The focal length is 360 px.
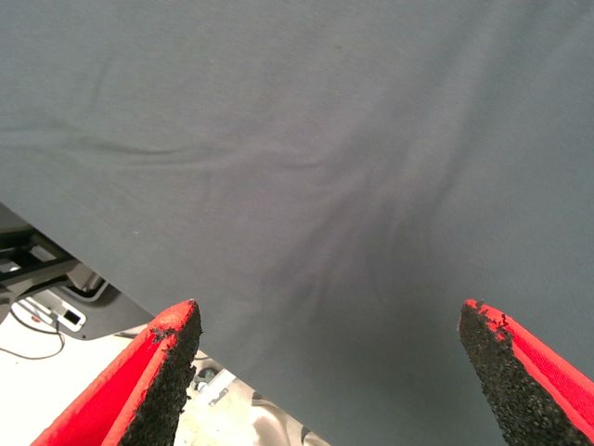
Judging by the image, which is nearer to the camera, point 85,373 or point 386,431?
point 386,431

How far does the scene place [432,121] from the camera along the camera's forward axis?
0.600 ft

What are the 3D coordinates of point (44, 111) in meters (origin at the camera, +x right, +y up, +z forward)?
(-0.142, 0.066, 0.196)

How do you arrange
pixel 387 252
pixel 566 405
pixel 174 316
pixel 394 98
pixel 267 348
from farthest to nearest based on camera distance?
pixel 267 348 → pixel 387 252 → pixel 394 98 → pixel 174 316 → pixel 566 405

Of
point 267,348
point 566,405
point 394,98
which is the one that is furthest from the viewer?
point 267,348

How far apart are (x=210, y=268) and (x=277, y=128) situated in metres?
0.090

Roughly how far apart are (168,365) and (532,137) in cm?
19.7

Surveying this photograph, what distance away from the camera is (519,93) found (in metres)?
0.176

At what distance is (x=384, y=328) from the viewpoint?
0.710 feet

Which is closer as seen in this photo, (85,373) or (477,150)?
(477,150)

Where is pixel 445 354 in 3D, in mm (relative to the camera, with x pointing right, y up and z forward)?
(89, -76, 218)

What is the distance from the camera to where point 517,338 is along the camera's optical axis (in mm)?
76

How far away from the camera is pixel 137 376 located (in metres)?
0.068

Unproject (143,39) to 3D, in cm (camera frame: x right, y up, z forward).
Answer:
(-8.1, 9.8, 18.3)

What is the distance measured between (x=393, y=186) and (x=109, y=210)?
0.164m

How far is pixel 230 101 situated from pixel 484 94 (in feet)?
0.424

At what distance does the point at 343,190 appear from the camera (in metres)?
0.196

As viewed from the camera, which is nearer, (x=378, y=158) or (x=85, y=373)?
(x=378, y=158)

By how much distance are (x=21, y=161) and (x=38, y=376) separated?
63.34 inches

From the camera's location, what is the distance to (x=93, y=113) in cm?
19.5

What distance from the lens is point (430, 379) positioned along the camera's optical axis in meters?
0.223

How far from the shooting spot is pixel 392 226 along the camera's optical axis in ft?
0.654
